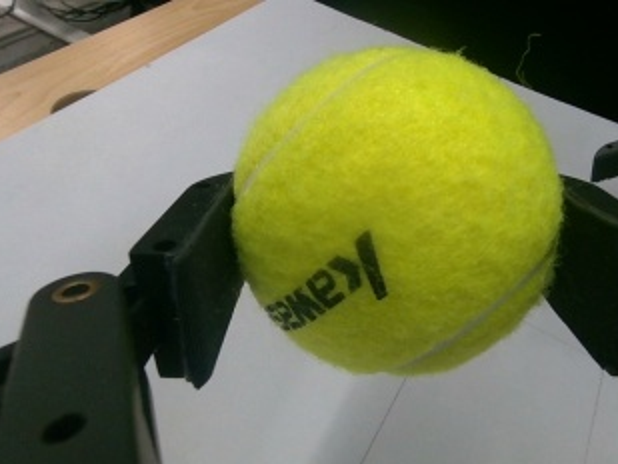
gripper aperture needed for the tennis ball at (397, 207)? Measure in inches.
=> Approx. 2.7 inches
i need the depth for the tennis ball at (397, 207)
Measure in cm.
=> Approx. 7.5 centimeters
